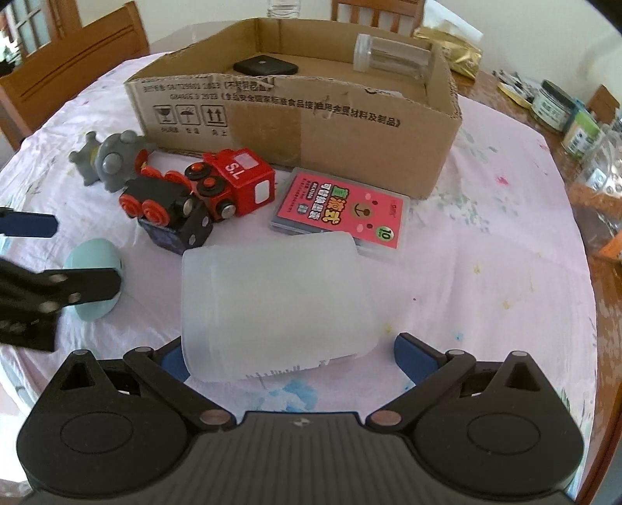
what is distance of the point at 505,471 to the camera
Approximately 3.2 cm.

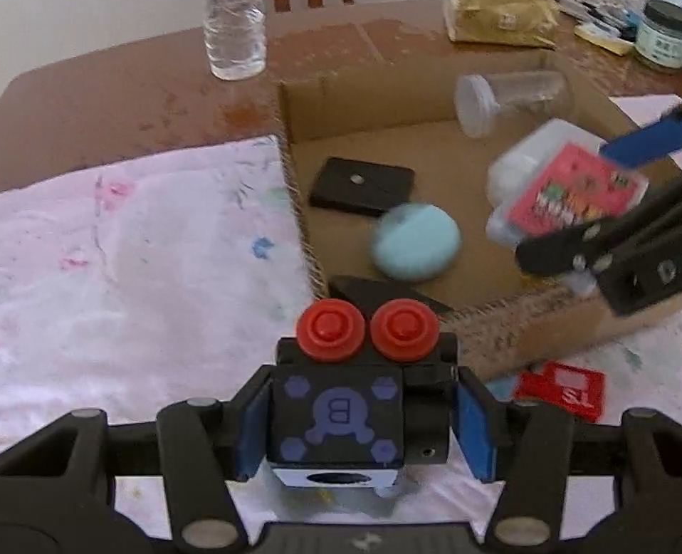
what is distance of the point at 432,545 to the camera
Approximately 5.6 cm.

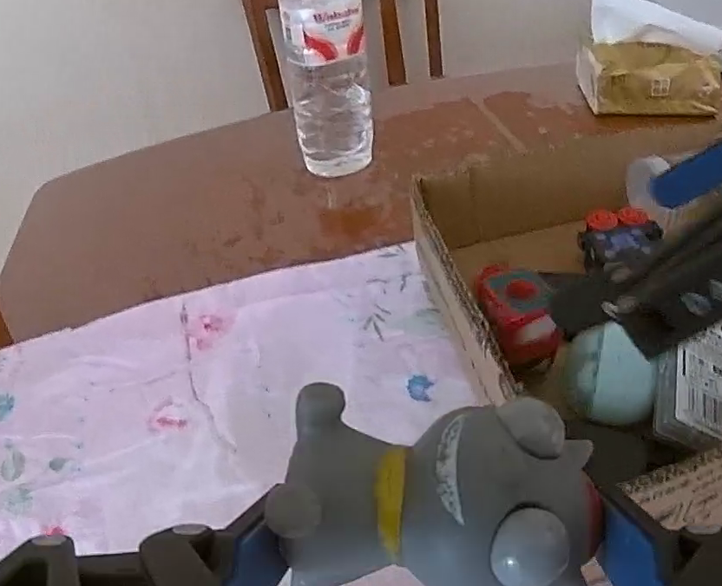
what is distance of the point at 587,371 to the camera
Approximately 29.0 cm.

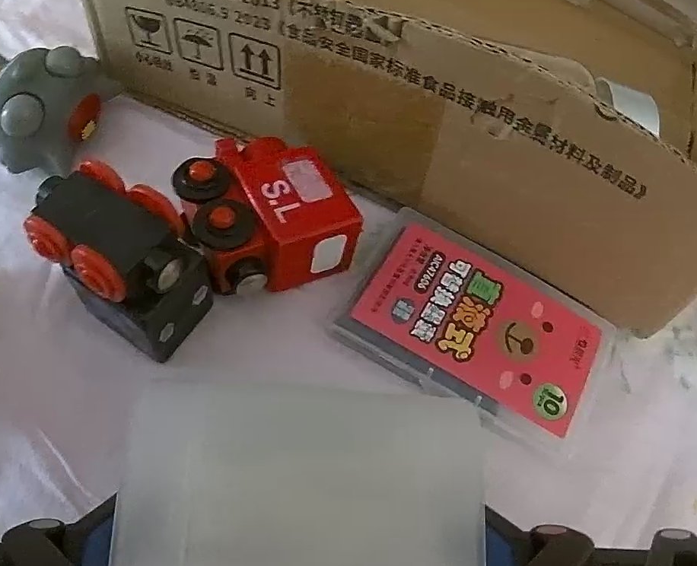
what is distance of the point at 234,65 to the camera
Approximately 18.5 cm.

